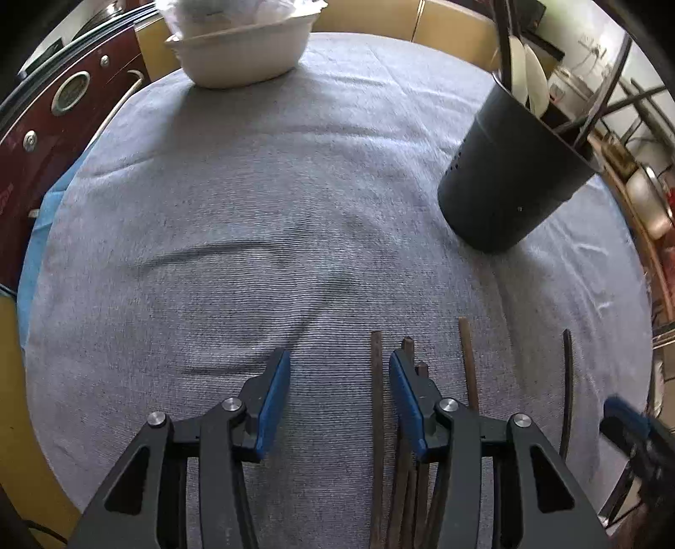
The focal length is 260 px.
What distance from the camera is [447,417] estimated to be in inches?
2.69

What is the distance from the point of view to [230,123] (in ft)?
0.599

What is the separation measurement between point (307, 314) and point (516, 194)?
5.12 inches

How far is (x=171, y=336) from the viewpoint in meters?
0.122

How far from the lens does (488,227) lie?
13.7 centimetres

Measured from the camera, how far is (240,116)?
0.187 metres

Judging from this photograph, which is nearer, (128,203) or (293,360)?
(293,360)

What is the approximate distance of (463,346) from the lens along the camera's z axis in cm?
13.5

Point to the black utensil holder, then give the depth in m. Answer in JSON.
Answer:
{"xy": [506, 182], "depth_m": 0.106}

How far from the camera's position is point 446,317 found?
5.52 inches

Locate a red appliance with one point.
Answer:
(51, 127)

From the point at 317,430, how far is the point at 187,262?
0.119m

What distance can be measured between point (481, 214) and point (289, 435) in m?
0.163

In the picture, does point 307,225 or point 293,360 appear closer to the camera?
point 293,360

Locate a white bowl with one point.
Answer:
(245, 51)

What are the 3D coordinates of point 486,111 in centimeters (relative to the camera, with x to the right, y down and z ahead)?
(7.8, -9.4, 9.5)

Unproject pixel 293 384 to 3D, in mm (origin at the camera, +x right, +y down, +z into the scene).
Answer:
(-21, 47, 122)

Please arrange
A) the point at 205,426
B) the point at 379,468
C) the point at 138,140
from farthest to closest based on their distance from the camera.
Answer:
the point at 138,140 → the point at 379,468 → the point at 205,426

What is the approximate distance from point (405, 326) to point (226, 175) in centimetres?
15.7

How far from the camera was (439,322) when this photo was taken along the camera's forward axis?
139mm
